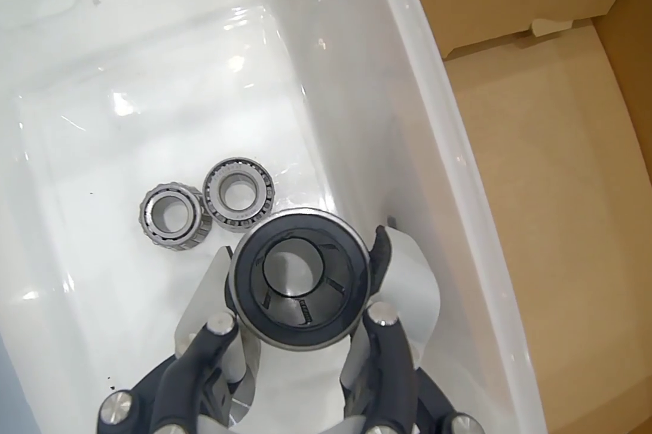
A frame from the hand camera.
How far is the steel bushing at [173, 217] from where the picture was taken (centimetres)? 16
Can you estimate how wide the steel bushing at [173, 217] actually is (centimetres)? 3
